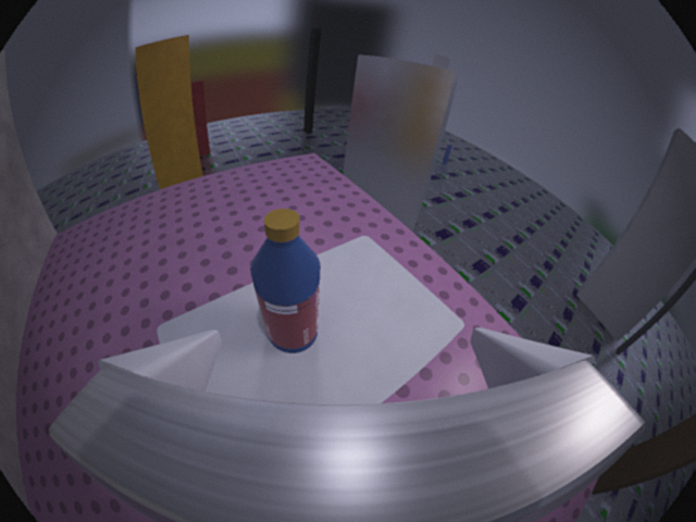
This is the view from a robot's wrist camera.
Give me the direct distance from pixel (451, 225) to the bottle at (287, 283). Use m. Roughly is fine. 1.86 meters
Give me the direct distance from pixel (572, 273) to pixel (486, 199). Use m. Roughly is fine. 1.16 meters
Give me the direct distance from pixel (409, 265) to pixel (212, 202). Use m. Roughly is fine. 0.46 meters
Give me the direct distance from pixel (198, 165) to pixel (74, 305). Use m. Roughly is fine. 1.40 meters
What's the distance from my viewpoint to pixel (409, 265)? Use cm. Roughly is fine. 45 centimeters
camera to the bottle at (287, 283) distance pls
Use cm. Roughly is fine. 21 centimeters
